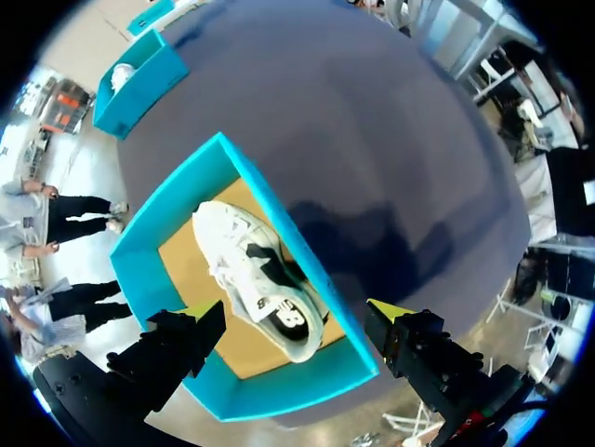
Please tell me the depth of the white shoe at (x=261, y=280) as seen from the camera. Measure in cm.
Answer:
24.0cm
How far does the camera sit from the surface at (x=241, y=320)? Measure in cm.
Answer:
34.3cm
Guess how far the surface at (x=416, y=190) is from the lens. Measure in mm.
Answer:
324mm
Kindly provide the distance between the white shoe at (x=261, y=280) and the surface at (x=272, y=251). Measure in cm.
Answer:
6.3cm
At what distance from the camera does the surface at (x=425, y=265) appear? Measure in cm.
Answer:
32.0cm
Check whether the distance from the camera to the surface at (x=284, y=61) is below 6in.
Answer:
no
